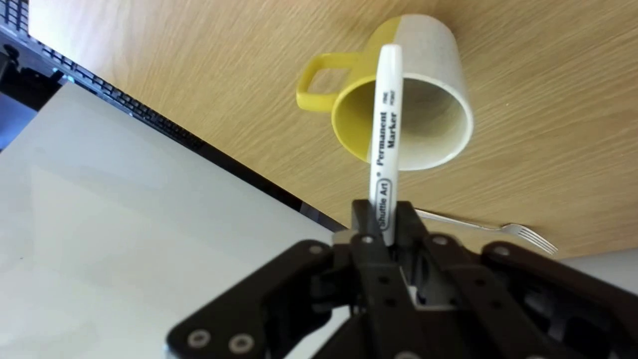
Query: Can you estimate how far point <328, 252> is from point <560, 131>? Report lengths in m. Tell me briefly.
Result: Straight line: 0.347 metres.
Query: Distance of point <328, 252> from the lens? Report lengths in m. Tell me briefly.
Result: 0.119 metres or so.
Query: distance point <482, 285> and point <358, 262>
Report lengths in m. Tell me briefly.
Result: About 0.035 metres.
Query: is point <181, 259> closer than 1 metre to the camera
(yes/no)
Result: Yes.
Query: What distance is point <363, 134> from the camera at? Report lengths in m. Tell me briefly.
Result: Close to 0.307 metres.
